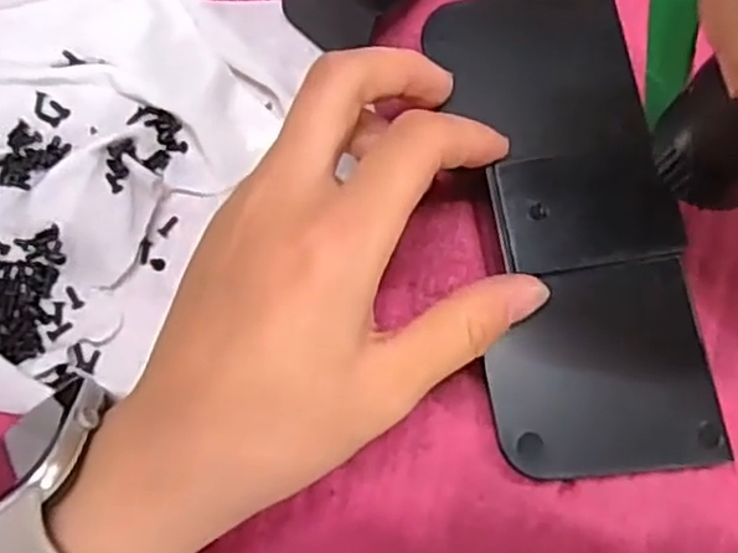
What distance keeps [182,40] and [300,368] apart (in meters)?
0.13

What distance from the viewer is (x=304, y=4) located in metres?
0.28

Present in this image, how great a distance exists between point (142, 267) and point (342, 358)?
101 millimetres

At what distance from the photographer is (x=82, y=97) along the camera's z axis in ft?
0.95

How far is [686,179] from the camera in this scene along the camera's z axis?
0.21 meters

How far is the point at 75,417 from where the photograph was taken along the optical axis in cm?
22.9

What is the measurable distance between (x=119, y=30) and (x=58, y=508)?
16.0 cm

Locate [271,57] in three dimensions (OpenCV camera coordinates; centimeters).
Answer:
(-3.6, -8.0, 28.9)

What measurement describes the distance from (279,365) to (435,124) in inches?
3.01

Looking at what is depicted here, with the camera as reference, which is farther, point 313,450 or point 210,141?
point 210,141

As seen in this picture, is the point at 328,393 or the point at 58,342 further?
the point at 58,342

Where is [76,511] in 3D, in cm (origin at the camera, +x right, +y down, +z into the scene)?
(-7.5, 6.0, 22.4)

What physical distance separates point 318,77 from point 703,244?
0.14 metres

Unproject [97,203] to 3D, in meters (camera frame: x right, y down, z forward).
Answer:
(-0.093, -0.026, 0.284)

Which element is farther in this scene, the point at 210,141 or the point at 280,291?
the point at 210,141

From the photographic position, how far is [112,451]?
229mm

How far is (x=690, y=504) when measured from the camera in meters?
0.26

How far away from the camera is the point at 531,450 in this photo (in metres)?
0.25

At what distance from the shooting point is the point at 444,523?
0.884 ft

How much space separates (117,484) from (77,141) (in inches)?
4.88

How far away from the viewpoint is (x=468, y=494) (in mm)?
270
